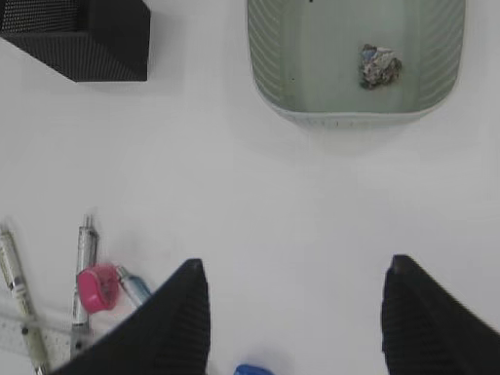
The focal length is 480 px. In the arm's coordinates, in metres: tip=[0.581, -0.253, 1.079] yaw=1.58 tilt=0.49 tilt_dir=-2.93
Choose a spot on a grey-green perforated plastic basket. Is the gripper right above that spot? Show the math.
Grey-green perforated plastic basket: at (400, 3)
Spot straight below the gripper: (322, 218)
Gap right in the picture: about 0.072 m
Gap up in the picture: about 0.192 m
Picture right, in the arm's axes = (cos(yaw), sin(yaw)) = (cos(1.58), sin(1.58)) = (-0.009, 1.000)
Picture up, in the arm's axes = (-sin(yaw), cos(yaw)) = (-1.000, -0.009)
Move = gap right * picture right + gap up * picture up = 0.072 * (-0.009, 1.000) + 0.192 * (-1.000, -0.009) = (-0.193, 0.070) m
Goal = tip + move = (0.581, -0.253) + (-0.193, 0.070) = (0.388, -0.183) m
Distance to move = sqrt((-0.193)^2 + 0.070^2) = 0.205 m
Lined up (within 0.02 m)? 0.205 >= 0.02, so no
